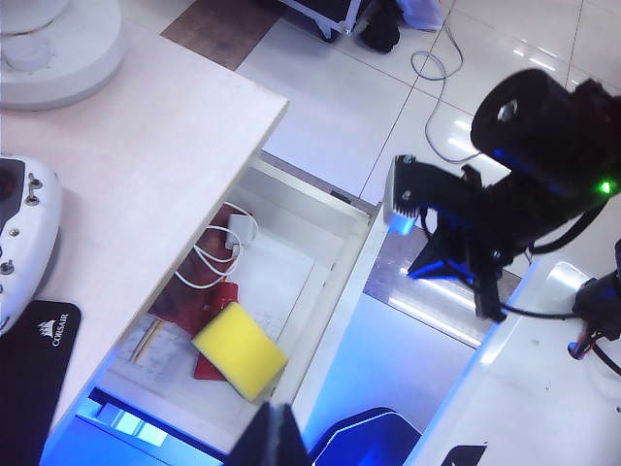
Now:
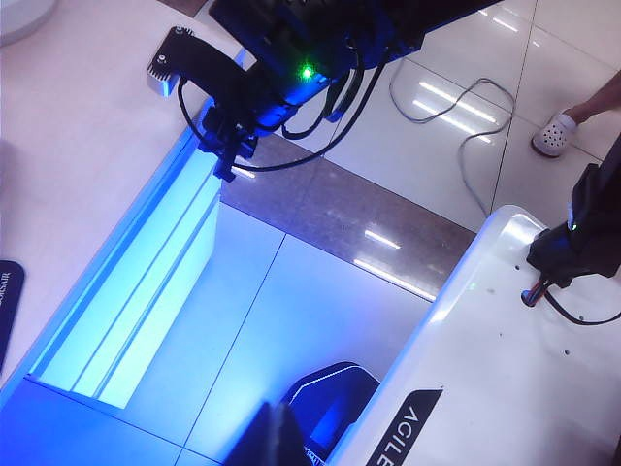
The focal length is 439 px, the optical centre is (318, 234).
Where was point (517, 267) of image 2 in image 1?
[563, 318]
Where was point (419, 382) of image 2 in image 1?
[461, 437]
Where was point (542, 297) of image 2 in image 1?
[590, 350]
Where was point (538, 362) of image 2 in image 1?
[587, 419]
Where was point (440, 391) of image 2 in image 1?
[483, 447]
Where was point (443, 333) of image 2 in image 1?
[487, 385]
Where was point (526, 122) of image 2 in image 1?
hidden
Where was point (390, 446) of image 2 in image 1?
out of view
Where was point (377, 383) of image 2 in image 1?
[416, 434]
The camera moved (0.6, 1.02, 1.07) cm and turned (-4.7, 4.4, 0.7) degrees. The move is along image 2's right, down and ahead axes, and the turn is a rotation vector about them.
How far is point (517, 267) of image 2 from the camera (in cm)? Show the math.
Match in image 1: (563, 318)
Lens distortion: small
Corrected for the turn = (563, 318) rotated by (4.7, -4.4, -0.7) degrees = (519, 276)
Disparity in y = 276 - 267 = 9 px, too small to triangulate
Depth by eye ≈ 52.2 cm
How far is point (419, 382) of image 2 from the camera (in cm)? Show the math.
Match in image 1: (461, 437)
Lens distortion: small
Corrected for the turn = (461, 437) rotated by (4.7, -4.4, -0.7) degrees = (423, 390)
Disparity in y = 390 - 382 = 8 px, too small to triangulate
Depth by eye ≈ 43.4 cm
